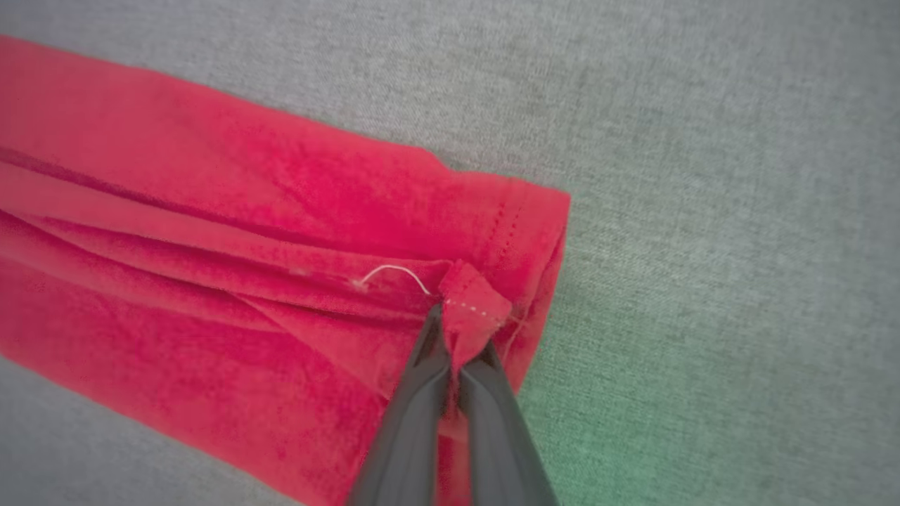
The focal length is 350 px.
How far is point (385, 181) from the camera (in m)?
0.102
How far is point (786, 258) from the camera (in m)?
0.102
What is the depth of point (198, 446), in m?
0.114
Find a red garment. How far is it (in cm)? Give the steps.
Pixel: (204, 215)
Endpoints: (195, 446), (290, 115)
Apparent size = sqrt((290 - 195)^2 + (446 - 115)^2) = 344 px
Real size: about 11.4 cm
Distance from the camera = focal length * real size / apparent size = 350 * 11.4 / 344 = 11.6 cm
